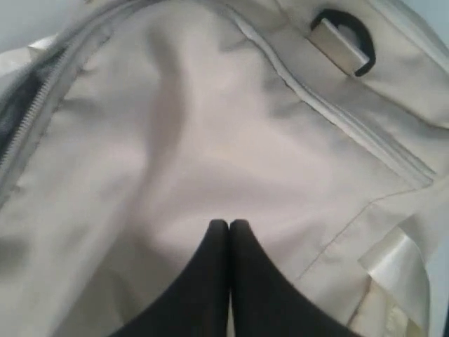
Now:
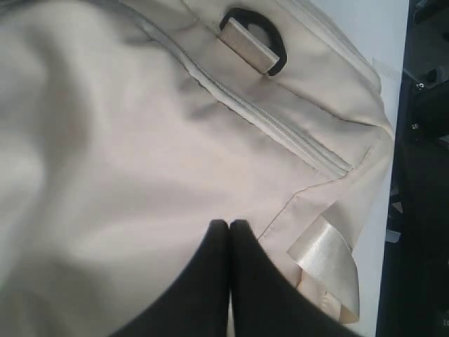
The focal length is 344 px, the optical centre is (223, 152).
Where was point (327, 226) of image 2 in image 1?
[403, 238]
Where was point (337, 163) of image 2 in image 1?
[423, 172]
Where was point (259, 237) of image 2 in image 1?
[329, 242]
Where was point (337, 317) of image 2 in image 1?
[404, 334]
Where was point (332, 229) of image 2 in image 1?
[408, 241]
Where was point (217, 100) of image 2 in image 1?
[301, 100]
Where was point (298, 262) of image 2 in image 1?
[369, 272]
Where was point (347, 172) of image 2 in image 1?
[432, 181]
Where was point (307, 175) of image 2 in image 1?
[389, 181]
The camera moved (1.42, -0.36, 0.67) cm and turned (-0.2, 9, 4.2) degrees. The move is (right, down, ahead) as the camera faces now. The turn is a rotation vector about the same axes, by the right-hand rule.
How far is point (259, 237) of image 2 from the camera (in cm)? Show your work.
Match in image 1: (329, 242)
Lens distortion: small
With the camera's turn undone = (329, 242) rotated by (0.2, -9, -4.2) degrees = (278, 232)
Shift in x = 278 − 259 = 19 px
Pixels from centre = 278 − 223 = 55 px
Depth = (focal length × move right − pixels from centre × move ahead) / shift = (344 × 1.42 − 55 × 0.67) / 19 = (488.48 − 36.85) / 19 = 451.63 / 19 = 23.8 cm
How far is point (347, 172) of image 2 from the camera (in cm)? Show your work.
Match in image 1: (432, 181)
Lens distortion: small
With the camera's turn undone = (432, 181) rotated by (0.2, -9, -4.2) degrees = (365, 165)
Shift in x = 365 − 347 = 18 px
Pixels from centre = 365 − 223 = 142 px
Depth = (focal length × move right − pixels from centre × move ahead) / shift = (344 × 1.42 − 142 × 0.67) / 18 = (488.48 − 95.14) / 18 = 393.34 / 18 = 21.9 cm
